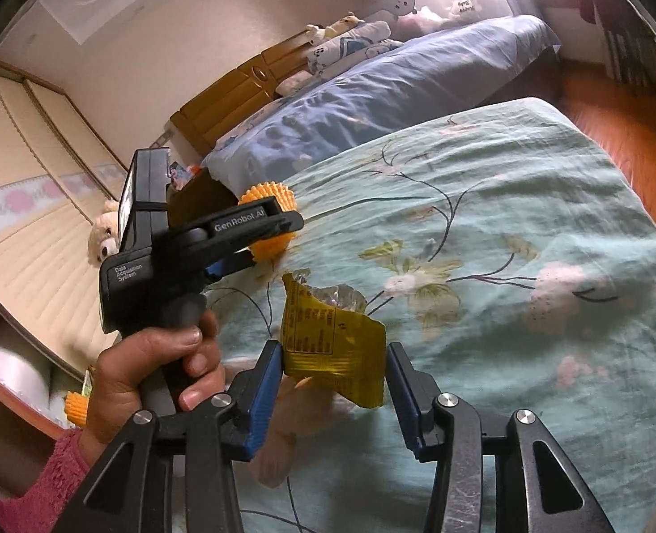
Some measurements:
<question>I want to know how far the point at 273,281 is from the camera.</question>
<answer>Approx. 24.2 cm.</answer>
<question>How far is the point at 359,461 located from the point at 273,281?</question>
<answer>Approx. 17.1 cm.</answer>
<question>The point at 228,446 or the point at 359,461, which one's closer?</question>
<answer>The point at 228,446.</answer>
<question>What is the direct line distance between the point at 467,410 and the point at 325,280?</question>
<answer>Approx. 14.6 cm.</answer>
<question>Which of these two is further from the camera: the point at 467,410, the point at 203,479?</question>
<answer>The point at 467,410.</answer>
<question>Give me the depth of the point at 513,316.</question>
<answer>Approx. 10.3 cm.</answer>
